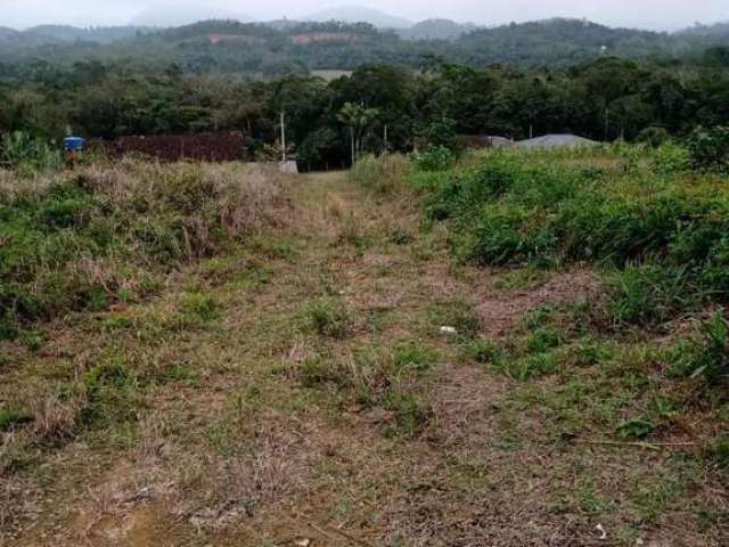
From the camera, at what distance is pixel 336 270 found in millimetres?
5863

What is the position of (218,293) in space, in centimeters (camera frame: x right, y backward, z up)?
(-125, -516, -17)

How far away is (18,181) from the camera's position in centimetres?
660

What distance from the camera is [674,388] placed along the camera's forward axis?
9.95 feet

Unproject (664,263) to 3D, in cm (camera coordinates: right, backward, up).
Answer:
(211, -423, 7)

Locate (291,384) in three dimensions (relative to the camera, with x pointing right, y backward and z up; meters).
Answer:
(-0.43, -3.52, -0.65)

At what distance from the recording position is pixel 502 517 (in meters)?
2.34

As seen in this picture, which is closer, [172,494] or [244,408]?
[172,494]

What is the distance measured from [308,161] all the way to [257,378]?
2551 cm

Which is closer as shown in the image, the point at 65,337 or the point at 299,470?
the point at 299,470

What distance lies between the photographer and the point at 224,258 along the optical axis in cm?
609

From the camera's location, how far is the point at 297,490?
2.57 meters

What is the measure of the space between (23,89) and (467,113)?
96.8ft

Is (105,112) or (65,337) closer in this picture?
(65,337)

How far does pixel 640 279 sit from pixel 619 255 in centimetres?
72

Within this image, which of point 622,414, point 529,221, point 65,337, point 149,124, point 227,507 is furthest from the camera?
point 149,124

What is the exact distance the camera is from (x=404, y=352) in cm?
376

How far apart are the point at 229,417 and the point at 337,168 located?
26156 millimetres

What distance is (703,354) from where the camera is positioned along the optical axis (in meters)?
3.10

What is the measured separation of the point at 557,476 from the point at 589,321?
1.59 m

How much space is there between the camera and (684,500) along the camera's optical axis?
234 centimetres

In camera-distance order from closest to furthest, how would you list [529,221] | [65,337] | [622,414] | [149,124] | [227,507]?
[227,507] → [622,414] → [65,337] → [529,221] → [149,124]

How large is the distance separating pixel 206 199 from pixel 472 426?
4931mm
